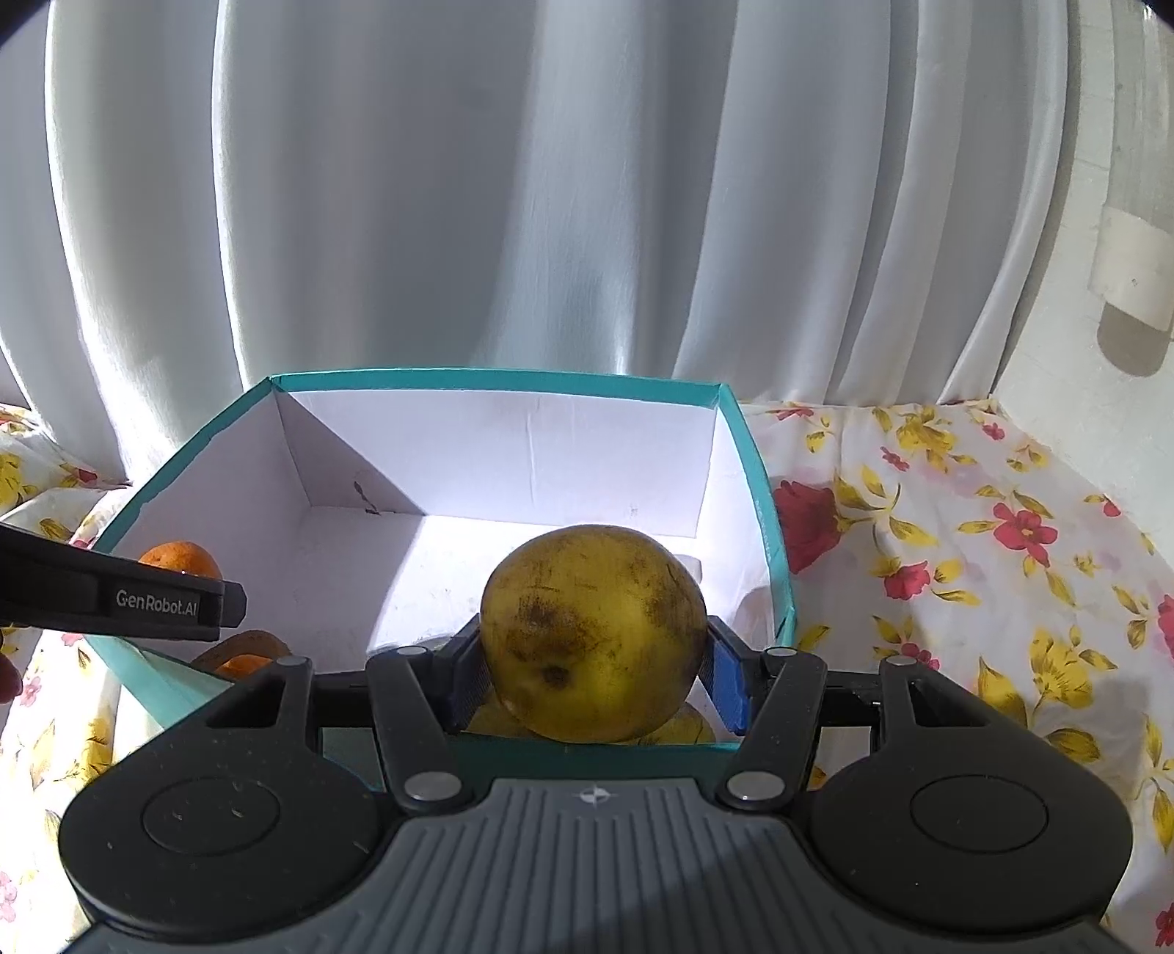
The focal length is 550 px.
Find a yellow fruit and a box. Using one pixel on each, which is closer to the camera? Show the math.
Yellow fruit: pixel (593, 617), depth ≈ 10.6 cm
Box: pixel (360, 501), depth ≈ 35.9 cm
Compare the depths: 10.6 < 35.9
Closer: yellow fruit
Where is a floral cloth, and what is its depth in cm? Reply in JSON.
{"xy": [939, 538], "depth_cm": 33.6}
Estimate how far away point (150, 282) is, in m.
0.283
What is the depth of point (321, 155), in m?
0.271
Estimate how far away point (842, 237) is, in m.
0.364
